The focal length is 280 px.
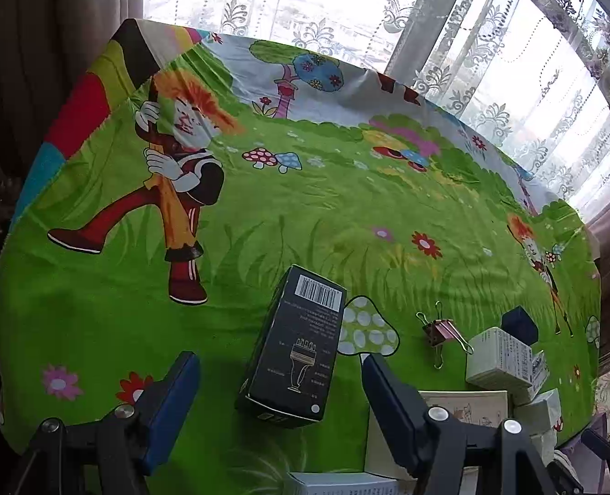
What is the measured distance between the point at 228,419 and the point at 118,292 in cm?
10.3

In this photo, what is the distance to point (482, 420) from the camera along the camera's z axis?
129 millimetres

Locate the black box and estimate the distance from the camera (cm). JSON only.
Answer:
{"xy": [293, 353], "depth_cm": 13.1}

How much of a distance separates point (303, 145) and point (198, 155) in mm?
133

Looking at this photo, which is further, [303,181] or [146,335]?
[303,181]

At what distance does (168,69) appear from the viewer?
231 mm

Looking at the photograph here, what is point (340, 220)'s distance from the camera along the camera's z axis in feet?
0.872

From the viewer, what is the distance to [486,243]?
34.5 centimetres

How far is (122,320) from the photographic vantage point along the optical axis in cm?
13.7

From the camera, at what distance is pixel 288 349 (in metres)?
0.131

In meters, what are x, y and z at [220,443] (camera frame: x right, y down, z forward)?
(-0.047, 0.111, 0.126)

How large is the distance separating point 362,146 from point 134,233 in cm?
32.2

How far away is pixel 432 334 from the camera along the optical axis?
200mm

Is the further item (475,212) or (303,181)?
(475,212)

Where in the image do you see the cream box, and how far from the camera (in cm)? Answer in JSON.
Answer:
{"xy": [458, 406], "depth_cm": 13.0}

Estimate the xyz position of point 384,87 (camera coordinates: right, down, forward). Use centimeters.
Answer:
(16.0, -31.5, 47.1)

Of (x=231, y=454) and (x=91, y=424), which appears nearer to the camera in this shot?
(x=91, y=424)

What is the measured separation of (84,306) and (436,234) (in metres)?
0.343

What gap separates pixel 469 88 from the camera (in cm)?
49.0
